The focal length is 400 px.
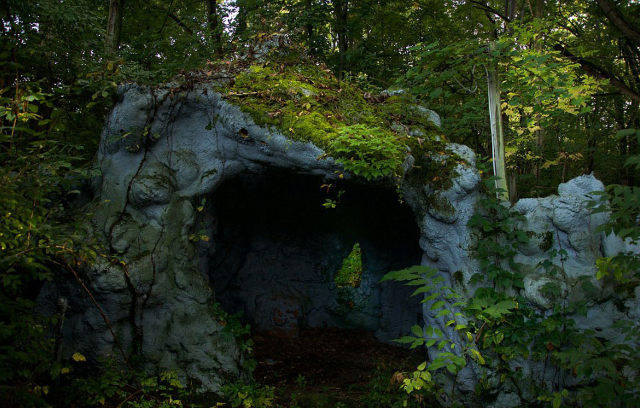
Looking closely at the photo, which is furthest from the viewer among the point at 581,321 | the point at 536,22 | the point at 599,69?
the point at 599,69

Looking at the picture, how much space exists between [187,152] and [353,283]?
187 inches

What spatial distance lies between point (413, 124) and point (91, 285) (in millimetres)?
4638

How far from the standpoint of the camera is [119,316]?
4.73 metres

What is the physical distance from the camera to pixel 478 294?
16.0ft

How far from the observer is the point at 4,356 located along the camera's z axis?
2828 mm

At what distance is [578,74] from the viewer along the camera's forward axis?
10570mm

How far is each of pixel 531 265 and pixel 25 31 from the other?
6367mm

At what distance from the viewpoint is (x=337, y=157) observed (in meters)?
4.75

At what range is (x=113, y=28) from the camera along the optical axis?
8.45 m

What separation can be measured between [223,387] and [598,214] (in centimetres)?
491

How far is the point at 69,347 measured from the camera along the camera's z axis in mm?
4695

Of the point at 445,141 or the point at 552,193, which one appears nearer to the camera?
the point at 445,141

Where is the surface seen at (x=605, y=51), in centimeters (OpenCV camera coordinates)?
(730, -389, 1029)

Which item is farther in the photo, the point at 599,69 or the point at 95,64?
the point at 599,69

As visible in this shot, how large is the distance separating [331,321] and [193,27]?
28.7 feet

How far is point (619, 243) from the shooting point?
4609mm

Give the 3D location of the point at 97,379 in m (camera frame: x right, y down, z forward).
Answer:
(-2.47, 1.95, 4.48)

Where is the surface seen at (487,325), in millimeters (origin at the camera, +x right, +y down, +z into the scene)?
(2007, 1462, 4840)

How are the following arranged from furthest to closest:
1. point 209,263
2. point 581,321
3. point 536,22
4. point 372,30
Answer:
1. point 372,30
2. point 209,263
3. point 536,22
4. point 581,321

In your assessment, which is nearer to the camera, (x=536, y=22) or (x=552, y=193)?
(x=536, y=22)

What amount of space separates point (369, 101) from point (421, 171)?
1439 millimetres

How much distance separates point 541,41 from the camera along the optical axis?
826 cm
